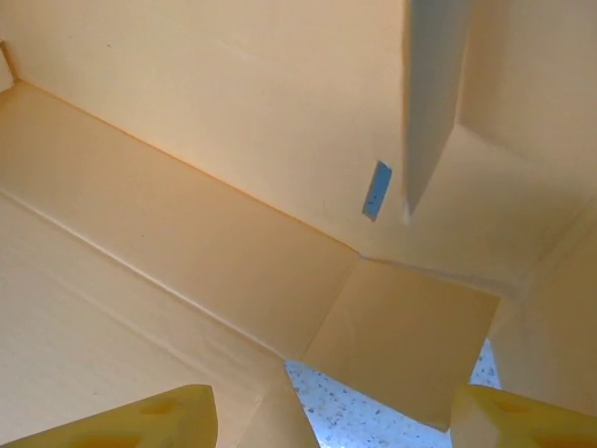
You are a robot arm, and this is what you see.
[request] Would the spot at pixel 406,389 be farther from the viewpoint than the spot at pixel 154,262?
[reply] No
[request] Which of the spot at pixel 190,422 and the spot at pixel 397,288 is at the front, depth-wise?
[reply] spot at pixel 190,422
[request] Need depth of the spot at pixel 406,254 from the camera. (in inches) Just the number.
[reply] 5.2
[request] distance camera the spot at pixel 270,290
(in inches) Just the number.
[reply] 5.4
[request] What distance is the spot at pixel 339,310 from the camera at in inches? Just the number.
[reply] 5.3
